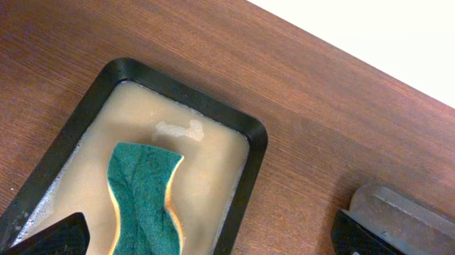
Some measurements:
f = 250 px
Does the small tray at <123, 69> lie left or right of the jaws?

The small tray at <123, 69>? left.

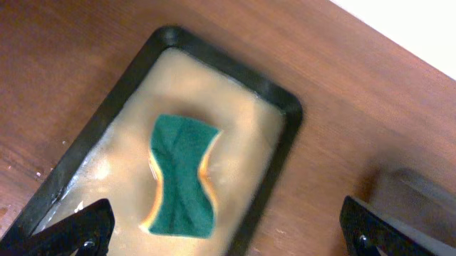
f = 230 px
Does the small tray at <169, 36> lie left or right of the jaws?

The small tray at <169, 36>? left.

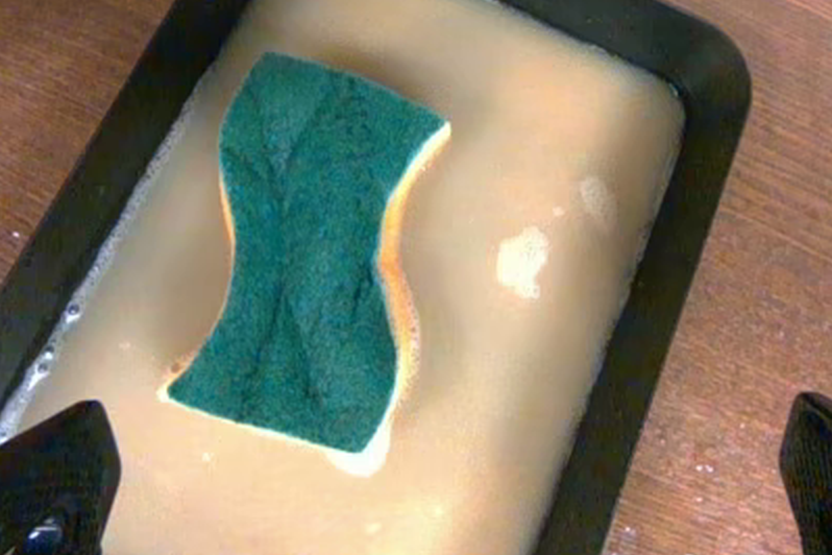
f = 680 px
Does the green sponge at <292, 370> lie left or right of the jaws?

The green sponge at <292, 370>? left.

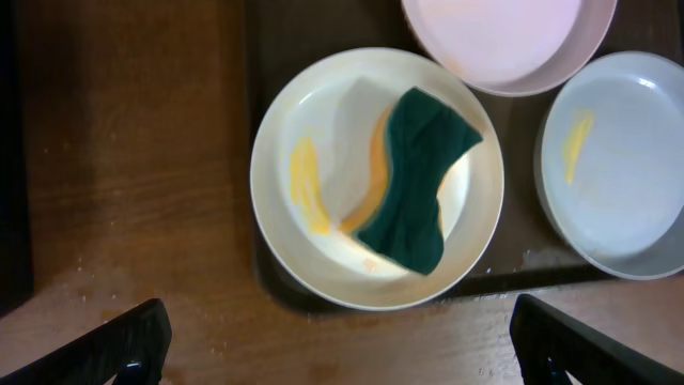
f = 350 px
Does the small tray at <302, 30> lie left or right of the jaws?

The small tray at <302, 30>? left.

